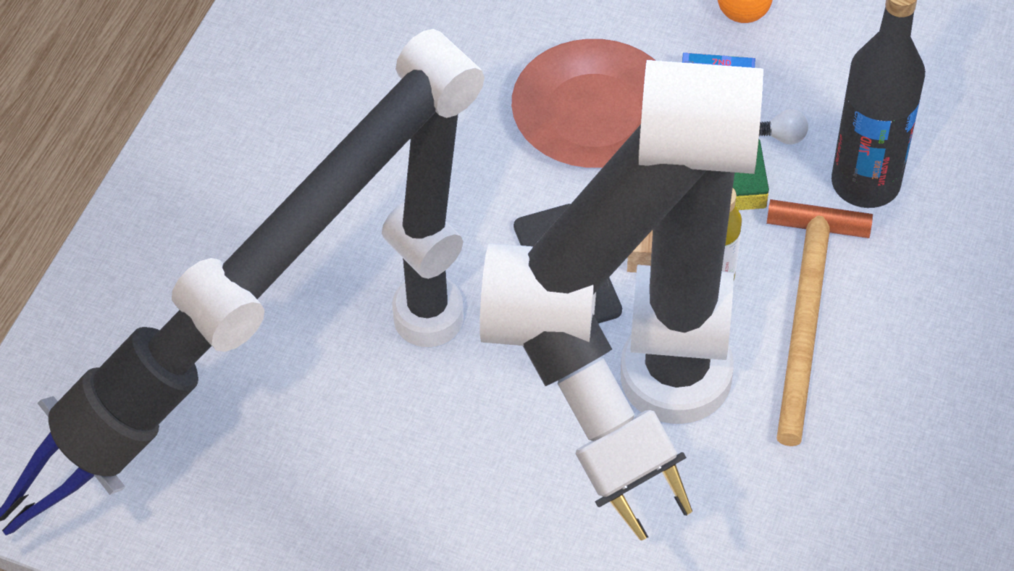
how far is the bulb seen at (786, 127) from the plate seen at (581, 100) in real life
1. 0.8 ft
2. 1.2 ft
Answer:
1
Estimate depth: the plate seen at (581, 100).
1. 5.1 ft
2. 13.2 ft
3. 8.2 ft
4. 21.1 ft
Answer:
3
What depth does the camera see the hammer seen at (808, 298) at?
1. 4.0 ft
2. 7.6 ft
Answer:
2
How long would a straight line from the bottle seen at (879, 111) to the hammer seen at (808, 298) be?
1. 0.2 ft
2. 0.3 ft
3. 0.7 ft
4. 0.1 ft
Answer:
3
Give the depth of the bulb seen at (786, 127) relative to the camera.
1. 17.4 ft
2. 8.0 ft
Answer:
2
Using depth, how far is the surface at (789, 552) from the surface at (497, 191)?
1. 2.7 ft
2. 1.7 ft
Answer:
2
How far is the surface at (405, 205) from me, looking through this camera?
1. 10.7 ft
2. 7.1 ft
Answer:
2
